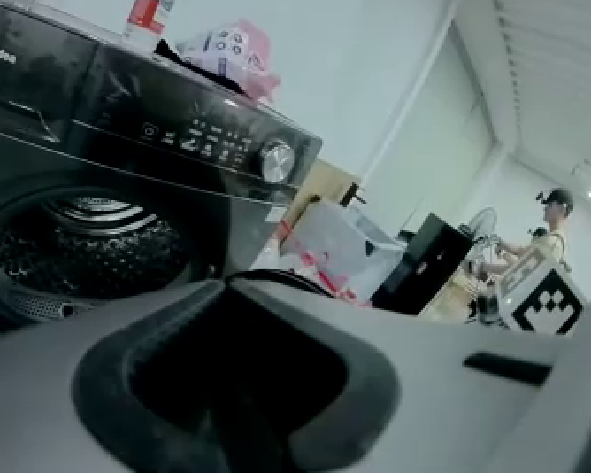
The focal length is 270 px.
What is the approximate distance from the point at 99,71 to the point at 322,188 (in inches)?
63.87

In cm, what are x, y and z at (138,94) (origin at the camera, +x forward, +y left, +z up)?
(22.7, 16.8, 14.9)

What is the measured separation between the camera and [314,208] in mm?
1721

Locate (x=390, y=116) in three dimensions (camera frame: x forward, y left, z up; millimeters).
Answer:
(1796, -712, 811)

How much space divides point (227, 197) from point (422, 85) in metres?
2.019

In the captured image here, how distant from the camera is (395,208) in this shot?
2822 millimetres

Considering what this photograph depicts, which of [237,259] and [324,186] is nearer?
[237,259]

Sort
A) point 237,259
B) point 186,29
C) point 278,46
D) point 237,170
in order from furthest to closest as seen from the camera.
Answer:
point 278,46 → point 186,29 → point 237,259 → point 237,170

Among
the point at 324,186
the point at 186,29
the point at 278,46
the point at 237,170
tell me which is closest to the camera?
the point at 237,170

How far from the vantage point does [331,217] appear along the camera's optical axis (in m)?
1.624

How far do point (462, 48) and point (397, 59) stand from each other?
126.0 centimetres

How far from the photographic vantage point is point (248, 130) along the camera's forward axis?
34.3 cm

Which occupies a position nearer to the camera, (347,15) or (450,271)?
(347,15)

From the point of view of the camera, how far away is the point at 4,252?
0.343m

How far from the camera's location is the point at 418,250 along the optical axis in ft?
8.478

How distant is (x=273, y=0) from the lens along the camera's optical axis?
32.61 inches

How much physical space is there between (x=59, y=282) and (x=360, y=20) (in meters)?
1.677

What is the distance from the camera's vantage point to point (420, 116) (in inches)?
84.29

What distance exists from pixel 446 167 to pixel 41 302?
12.349 feet

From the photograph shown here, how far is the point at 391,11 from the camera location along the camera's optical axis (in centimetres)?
123.4

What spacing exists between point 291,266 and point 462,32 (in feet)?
8.478

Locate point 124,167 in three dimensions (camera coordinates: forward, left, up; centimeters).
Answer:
(27.2, 20.5, 7.5)
